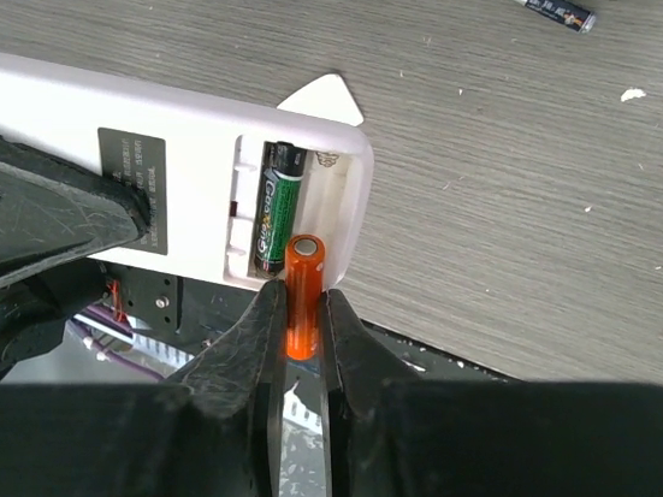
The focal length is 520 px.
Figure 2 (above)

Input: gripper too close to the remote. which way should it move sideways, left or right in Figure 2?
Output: right
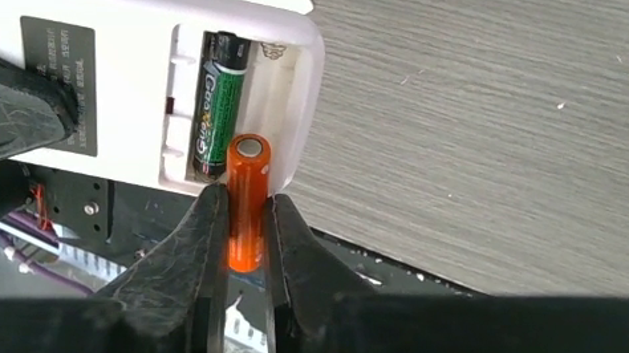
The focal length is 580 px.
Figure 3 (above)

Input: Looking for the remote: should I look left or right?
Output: left
